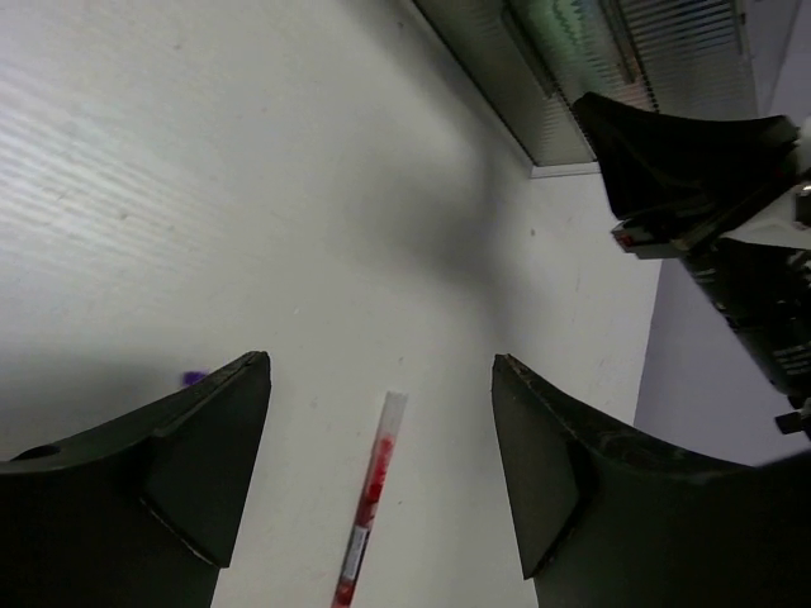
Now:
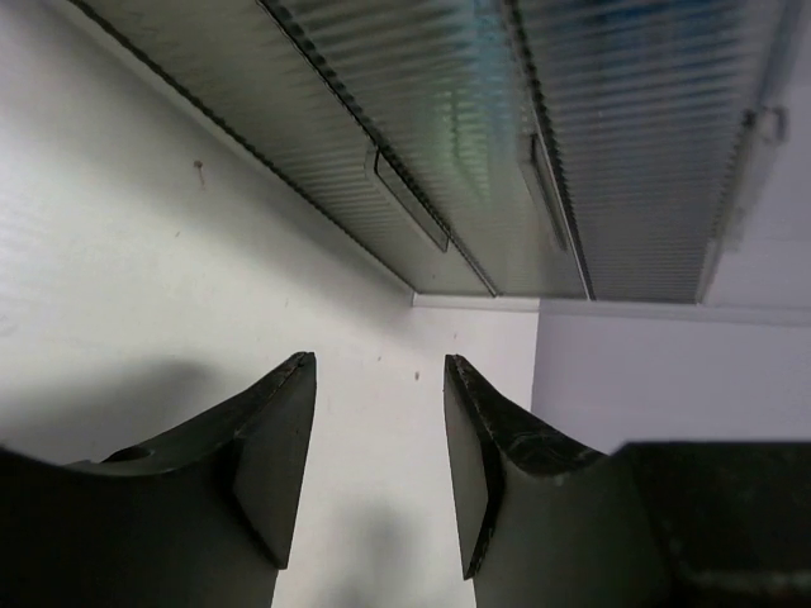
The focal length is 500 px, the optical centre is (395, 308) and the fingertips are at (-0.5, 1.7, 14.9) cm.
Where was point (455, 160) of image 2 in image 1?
[556, 14]
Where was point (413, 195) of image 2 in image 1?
[525, 43]
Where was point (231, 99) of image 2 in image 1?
out of view
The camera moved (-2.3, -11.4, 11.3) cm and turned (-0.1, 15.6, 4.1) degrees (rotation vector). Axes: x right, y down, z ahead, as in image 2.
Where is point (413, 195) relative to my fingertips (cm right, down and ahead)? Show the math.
In image 1: (525, 43)
Lens distortion: small
With the camera's turn undone = (525, 43) rotated by (0.1, -15.6, -4.1) degrees = (368, 46)
Disparity in y = 46 − 195 = -149 px
Pixels from centre = 46 − 308 = -262 px
Depth = (focal length × move down − pixels from centre × move ahead) ÷ disparity = (500 × (-11.4) − (-262) × 11.3) ÷ (-149) = (-5700 − (-2960.6)) ÷ (-149) = -2739.4 ÷ (-149) = 18.4 cm
Right of the camera = (x − centre x) × depth ÷ focal length = (413 − 395) × 18.4 ÷ 500 = 0.7 cm
Down from the camera = (y − centre y) × depth ÷ focal length = (195 − 308) × 18.4 ÷ 500 = -4.2 cm
Offset = (right, down, depth) − fingertips = (0.7, -4.2, 18.4) − (-0.5, 1.7, 14.9) = (1.2, -5.9, 3.5) cm
Is that point where the fingertips would close? no
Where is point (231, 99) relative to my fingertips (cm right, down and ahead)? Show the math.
In image 1: out of view, so can't triangulate
Depth ≈ 15.7 cm
Right of the camera = (x − centre x) × depth ÷ focal length = (231 − 395) × 15.7 ÷ 500 = -5.1 cm
Down from the camera = (y − centre y) × depth ÷ focal length = (99 − 308) × 15.7 ÷ 500 = -6.6 cm
Offset = (right, down, depth) − fingertips = (-5.1, -6.6, 15.7) − (-0.5, 1.7, 14.9) = (-4.6, -8.3, 0.8) cm
Is that point where the fingertips would close? no
